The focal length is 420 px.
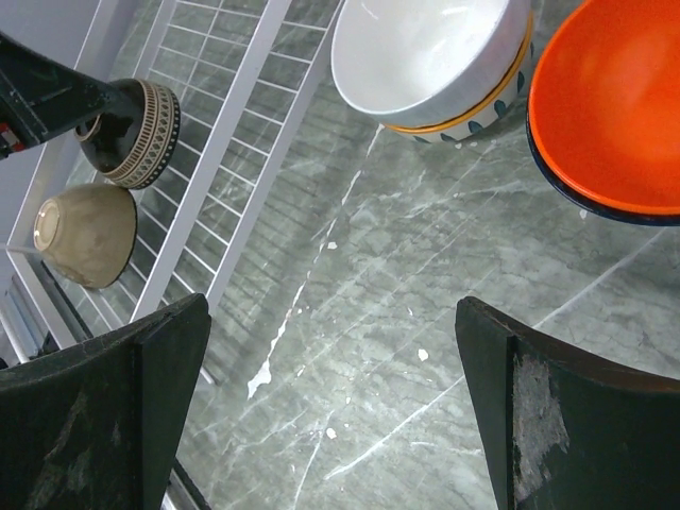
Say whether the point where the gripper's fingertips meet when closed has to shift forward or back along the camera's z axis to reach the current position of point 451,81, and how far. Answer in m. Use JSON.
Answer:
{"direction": "forward", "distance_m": 0.053}

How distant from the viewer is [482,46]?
19.4 centimetres

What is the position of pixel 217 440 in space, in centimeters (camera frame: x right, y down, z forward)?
(-11.7, 16.9, 37.2)

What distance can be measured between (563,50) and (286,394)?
0.30 m

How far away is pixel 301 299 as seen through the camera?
34.6cm

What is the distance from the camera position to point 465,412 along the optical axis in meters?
0.26

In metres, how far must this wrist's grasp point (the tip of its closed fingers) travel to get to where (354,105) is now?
0.14

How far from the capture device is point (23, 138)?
0.29 meters

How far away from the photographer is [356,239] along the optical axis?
32.5cm

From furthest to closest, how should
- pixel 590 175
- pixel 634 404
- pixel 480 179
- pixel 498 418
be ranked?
pixel 480 179 > pixel 590 175 > pixel 498 418 > pixel 634 404

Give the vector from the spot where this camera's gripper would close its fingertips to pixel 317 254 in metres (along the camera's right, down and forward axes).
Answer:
(-0.022, -0.015, 0.195)

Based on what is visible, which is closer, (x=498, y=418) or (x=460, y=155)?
(x=498, y=418)

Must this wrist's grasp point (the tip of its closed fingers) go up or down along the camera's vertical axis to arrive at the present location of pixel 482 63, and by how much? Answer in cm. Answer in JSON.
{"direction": "up", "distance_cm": 10.9}

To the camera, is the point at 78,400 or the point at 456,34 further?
the point at 456,34

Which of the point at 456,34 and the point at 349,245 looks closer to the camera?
the point at 456,34

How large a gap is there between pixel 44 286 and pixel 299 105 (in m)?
0.55

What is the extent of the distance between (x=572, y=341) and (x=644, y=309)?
39 millimetres

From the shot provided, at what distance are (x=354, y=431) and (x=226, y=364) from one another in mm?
144

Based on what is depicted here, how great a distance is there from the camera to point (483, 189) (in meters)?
0.28

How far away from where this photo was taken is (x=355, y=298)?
12.49 inches

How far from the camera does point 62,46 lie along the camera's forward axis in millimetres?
589

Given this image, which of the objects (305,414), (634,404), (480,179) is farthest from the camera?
(305,414)

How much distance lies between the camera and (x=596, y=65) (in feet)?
0.66

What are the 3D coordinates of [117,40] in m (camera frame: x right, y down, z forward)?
(-0.349, -0.319, 0.625)

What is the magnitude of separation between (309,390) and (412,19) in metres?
0.28

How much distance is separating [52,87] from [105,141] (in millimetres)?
97

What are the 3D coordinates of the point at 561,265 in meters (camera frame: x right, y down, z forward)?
(0.125, 0.008, 0.243)
